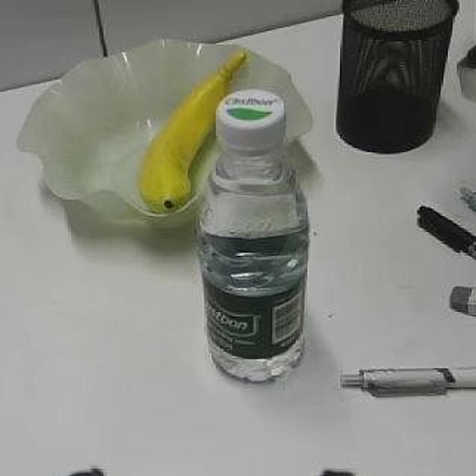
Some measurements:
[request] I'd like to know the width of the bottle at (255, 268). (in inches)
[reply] approx. 2.2 inches
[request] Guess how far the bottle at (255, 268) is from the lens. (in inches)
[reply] approx. 14.3 inches
